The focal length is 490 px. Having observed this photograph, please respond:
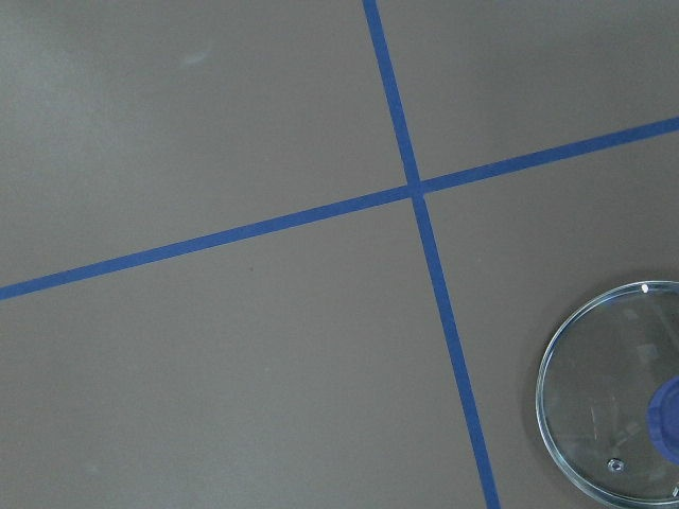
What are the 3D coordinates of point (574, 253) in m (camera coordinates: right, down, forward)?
(0.179, -0.002, 0.374)

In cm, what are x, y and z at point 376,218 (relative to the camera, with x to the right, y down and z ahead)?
(2.9, -2.9, 38.5)

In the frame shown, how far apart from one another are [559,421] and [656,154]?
21.5 centimetres

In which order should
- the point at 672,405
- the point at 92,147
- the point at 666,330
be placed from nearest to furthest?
the point at 672,405, the point at 666,330, the point at 92,147

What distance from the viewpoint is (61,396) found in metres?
0.407

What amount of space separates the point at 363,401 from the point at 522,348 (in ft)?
0.426

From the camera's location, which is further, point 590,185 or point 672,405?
point 590,185

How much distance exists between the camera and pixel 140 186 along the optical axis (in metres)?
0.398

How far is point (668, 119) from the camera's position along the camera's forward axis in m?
0.367

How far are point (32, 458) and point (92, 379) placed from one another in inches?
3.44

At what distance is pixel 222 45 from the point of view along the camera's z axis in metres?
0.391

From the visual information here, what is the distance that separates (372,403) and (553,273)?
172 millimetres

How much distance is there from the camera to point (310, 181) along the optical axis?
0.388 meters

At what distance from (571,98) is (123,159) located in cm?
35.4

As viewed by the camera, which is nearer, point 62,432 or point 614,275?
point 614,275

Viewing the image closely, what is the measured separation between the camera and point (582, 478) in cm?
37.1

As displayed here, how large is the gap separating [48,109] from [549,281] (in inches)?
16.68

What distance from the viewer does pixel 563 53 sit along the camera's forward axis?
0.372 meters

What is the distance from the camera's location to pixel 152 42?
1.297ft

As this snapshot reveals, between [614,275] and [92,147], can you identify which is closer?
[614,275]

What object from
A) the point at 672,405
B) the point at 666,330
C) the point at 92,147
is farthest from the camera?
the point at 92,147

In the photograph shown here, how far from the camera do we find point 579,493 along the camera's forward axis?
0.377m

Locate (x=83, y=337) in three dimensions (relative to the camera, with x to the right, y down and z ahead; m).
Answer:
(-0.211, 0.067, 0.404)
